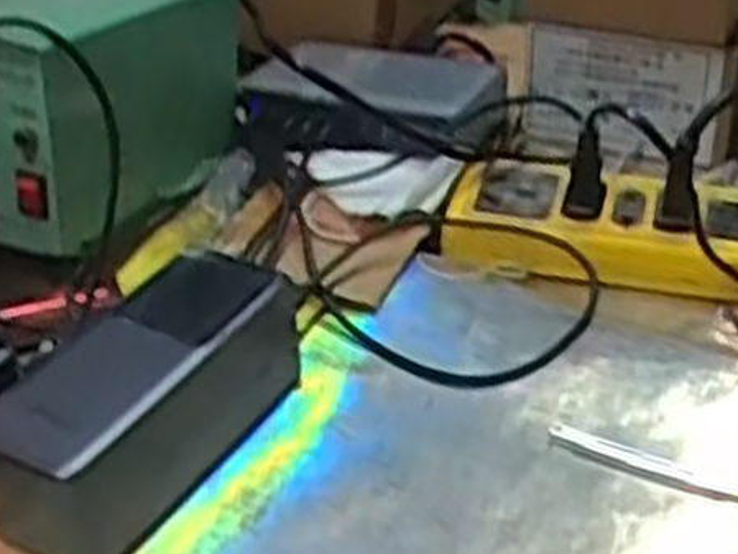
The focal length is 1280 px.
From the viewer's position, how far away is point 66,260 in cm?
55.1

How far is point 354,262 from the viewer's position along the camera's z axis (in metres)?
0.571

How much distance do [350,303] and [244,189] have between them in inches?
3.78

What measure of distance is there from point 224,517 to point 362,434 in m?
0.062

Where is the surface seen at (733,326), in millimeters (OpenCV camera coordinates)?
(160, 22, 552)

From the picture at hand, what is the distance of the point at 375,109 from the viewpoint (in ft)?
2.019

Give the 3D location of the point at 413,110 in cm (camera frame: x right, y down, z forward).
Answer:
(2.1, -8.0, 61.5)

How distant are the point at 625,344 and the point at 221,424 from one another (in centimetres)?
17.1

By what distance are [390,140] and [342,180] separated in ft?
0.099

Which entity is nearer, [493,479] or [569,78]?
[493,479]

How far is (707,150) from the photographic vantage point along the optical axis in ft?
2.127

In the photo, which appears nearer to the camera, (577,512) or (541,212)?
(577,512)

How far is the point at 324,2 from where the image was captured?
72.8 centimetres

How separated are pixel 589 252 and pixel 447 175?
3.18 inches

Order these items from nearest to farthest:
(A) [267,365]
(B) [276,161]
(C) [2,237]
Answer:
(A) [267,365]
(C) [2,237]
(B) [276,161]

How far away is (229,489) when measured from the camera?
47.9cm

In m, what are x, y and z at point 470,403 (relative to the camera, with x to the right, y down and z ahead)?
(0.041, 0.050, 0.506)

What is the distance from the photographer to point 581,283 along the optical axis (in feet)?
1.882

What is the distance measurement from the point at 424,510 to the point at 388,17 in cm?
32.6

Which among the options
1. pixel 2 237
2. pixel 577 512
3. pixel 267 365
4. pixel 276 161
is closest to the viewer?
pixel 577 512

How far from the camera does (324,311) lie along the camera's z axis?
548 mm

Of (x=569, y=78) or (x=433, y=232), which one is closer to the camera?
(x=433, y=232)

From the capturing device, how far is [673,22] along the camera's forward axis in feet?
2.411
